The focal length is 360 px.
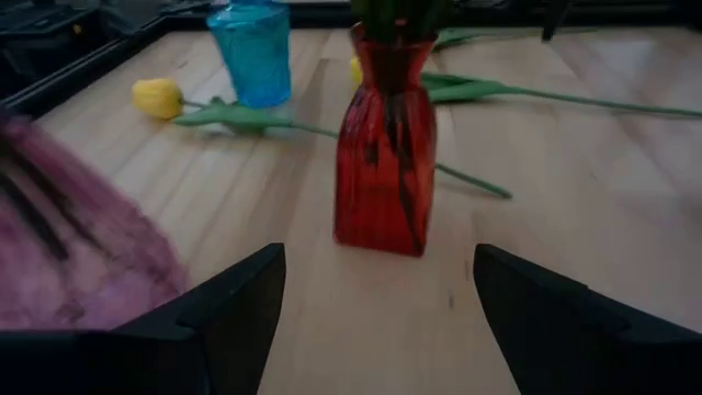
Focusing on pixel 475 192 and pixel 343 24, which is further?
pixel 343 24

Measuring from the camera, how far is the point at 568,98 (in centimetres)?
32.0

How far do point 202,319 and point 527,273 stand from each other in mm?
70

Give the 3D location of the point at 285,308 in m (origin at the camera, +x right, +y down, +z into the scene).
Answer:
(-0.034, 0.054, 0.176)

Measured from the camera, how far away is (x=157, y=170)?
0.876ft

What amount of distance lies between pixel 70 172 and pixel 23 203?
0.02m

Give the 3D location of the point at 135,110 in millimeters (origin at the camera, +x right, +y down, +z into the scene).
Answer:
(-212, -88, 343)

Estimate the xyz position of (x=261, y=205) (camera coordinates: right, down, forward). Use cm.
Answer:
(-6.0, 0.3, 23.4)

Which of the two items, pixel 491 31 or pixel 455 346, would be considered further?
pixel 491 31

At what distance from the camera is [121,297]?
0.452 ft

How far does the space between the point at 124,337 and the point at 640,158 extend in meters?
0.32

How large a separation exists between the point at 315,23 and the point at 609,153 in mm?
414

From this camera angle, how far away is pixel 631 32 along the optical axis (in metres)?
0.45

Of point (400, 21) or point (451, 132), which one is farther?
point (451, 132)

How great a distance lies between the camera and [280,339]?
6.44 inches

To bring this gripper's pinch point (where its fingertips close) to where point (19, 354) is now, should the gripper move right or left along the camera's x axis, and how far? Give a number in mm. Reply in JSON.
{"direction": "left", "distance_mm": 44}

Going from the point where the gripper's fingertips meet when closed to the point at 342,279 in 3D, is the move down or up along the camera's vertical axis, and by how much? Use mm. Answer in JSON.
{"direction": "down", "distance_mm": 22}

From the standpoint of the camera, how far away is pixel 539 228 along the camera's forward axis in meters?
0.21

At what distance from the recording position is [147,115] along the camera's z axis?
0.33 meters

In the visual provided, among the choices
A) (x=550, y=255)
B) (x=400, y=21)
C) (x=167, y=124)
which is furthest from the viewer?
(x=167, y=124)

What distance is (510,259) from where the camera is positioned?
9.2 cm

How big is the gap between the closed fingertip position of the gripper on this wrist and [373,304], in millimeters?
74

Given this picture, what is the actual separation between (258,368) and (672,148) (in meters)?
0.33

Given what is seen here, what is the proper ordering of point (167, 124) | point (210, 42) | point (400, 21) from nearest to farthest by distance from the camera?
point (400, 21), point (167, 124), point (210, 42)

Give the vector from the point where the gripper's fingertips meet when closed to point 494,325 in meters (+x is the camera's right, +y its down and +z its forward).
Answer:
(0.028, 0.015, -0.014)

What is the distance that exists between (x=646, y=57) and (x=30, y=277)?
54.8 centimetres

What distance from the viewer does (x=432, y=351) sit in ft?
0.52
